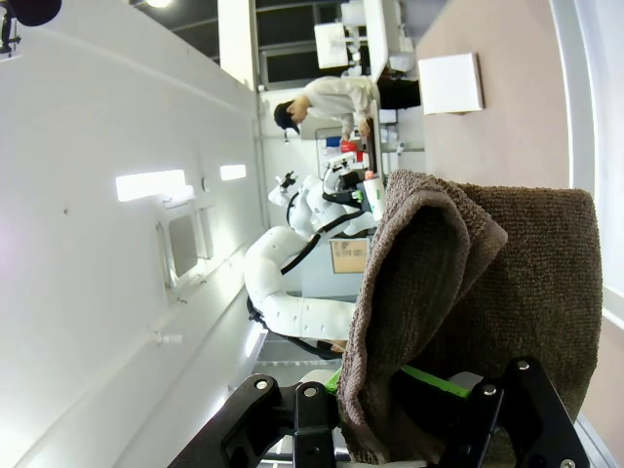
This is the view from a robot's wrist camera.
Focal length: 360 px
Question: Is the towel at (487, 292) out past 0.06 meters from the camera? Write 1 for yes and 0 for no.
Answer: 1

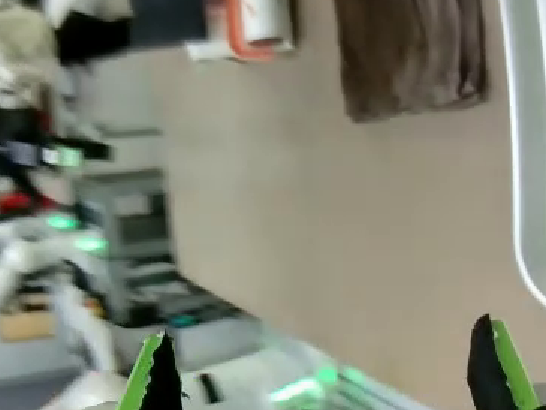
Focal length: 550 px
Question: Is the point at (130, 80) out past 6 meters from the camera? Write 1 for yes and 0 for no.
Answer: 0

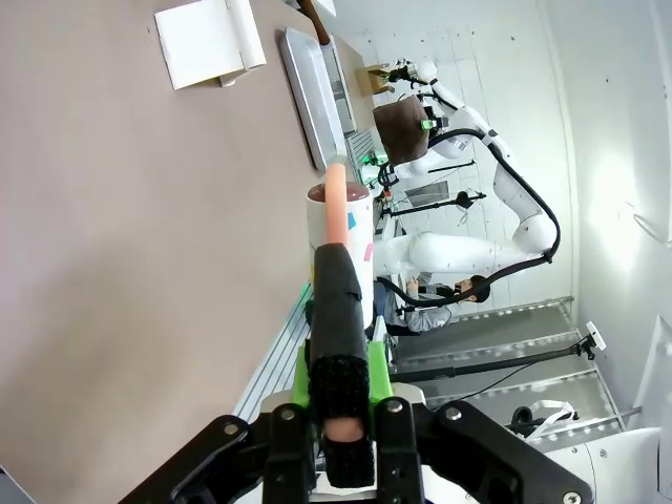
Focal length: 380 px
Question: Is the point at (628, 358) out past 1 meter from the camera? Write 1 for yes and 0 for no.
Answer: 1

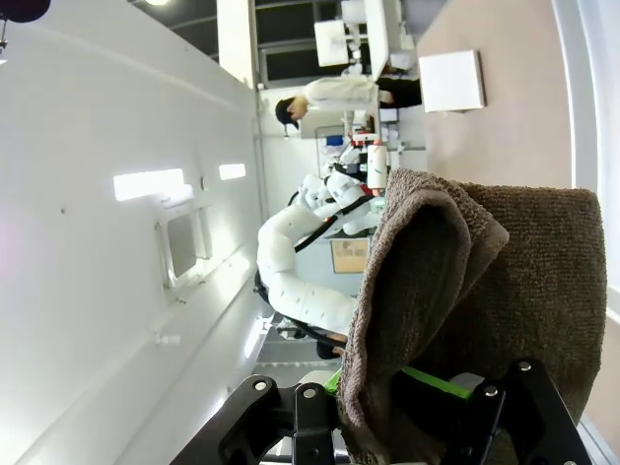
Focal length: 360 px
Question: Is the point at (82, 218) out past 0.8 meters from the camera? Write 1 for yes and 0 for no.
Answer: 1

